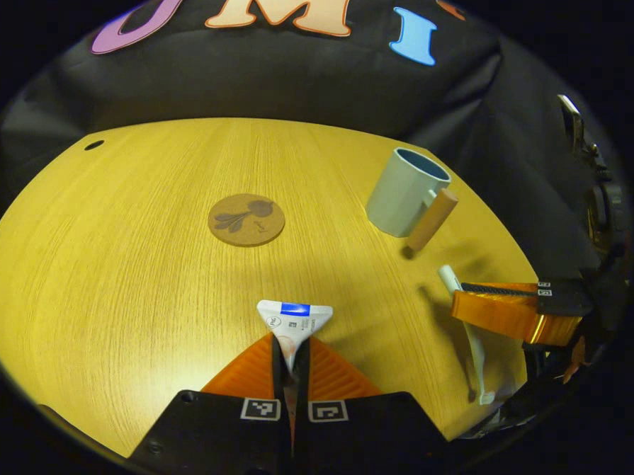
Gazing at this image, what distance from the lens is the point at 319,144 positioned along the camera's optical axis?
1.426 ft

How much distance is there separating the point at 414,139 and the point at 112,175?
0.818m

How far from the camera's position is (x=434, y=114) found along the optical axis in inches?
22.66

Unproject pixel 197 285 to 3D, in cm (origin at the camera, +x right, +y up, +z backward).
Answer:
(-9.6, -4.4, -16.2)

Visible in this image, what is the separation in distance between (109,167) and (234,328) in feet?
1.229

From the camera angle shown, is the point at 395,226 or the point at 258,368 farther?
the point at 395,226

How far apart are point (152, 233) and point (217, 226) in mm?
70

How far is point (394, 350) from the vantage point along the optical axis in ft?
0.536

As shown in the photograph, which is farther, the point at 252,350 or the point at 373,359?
the point at 373,359

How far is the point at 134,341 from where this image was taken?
0.361 feet

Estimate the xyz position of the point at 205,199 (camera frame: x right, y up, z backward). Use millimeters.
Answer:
(-127, 51, -235)

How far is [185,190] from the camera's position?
241 millimetres

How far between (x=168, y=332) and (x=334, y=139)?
0.510 m

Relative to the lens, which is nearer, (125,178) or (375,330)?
(375,330)

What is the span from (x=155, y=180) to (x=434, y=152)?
2.815 feet

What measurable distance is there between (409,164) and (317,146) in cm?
27.2

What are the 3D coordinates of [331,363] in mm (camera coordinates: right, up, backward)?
(10, -77, -105)

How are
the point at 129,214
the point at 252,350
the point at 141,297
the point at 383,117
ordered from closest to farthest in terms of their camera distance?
the point at 252,350, the point at 141,297, the point at 129,214, the point at 383,117

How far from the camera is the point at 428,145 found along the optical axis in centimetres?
68.5

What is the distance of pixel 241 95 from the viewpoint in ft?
1.395

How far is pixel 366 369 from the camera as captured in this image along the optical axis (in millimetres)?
147

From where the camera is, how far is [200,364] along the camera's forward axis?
0.386ft

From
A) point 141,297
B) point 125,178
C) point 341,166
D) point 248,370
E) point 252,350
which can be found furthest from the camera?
point 341,166
